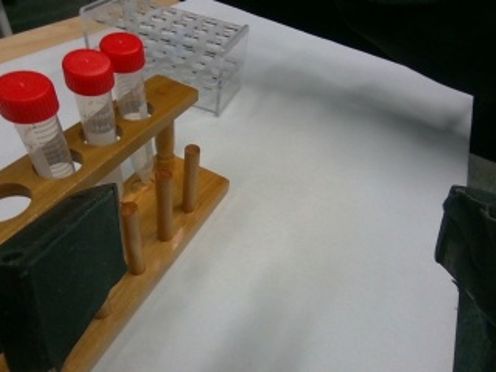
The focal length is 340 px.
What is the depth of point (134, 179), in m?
0.26
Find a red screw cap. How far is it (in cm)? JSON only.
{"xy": [121, 44], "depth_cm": 16.5}
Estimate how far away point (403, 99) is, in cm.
45.3
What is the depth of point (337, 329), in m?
0.21
